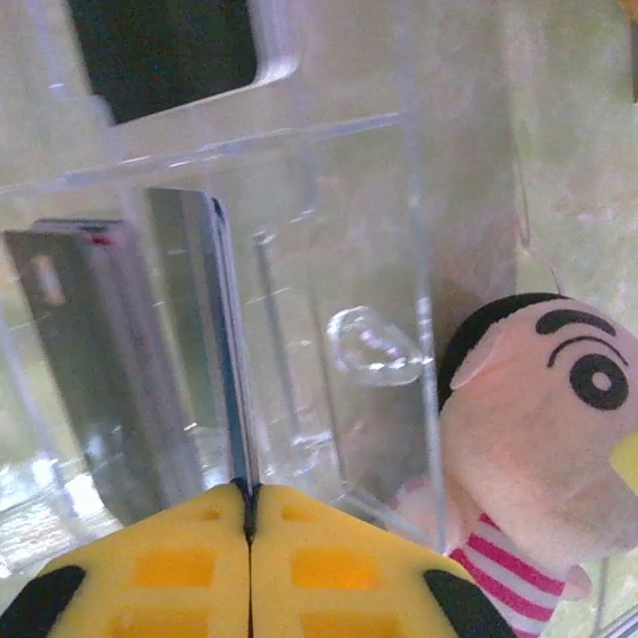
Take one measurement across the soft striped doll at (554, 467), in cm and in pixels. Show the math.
Real size ≈ 12.9 cm
Endpoints: (554, 295), (554, 608)
Size in the image = 608 - 295 = 313 px
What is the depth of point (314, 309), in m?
0.212
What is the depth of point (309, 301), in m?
0.210
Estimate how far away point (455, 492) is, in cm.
20.5
